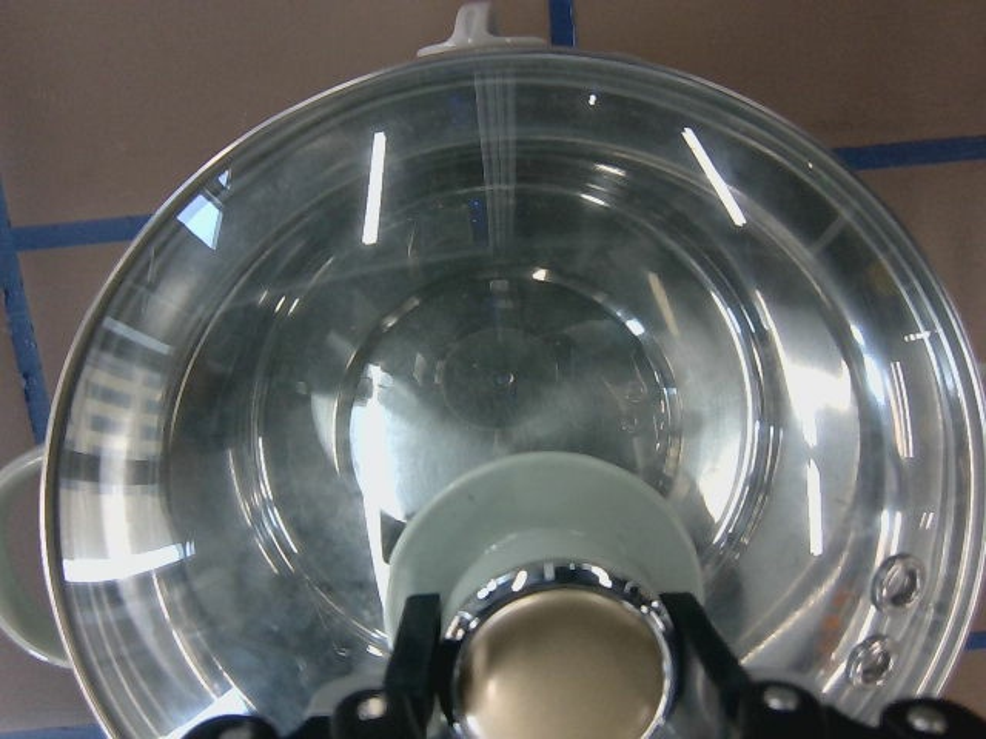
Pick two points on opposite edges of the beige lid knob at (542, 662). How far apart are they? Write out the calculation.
Actual size ≈ 3.8 cm
Endpoints: (461, 662), (670, 662)
Size in the image = 670 − 461 = 209 px
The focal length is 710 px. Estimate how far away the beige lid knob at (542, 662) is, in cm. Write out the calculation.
Distance from the camera = focal length × actual size ÷ size in the image = 710 × 3.8 ÷ 209 = 12.9 cm
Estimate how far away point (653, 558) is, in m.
0.156
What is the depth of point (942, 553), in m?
0.185
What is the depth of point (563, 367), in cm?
27.5
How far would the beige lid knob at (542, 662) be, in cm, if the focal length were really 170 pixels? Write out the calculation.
Distance from the camera = focal length × actual size ÷ size in the image = 170 × 3.8 ÷ 209 = 3.1 cm
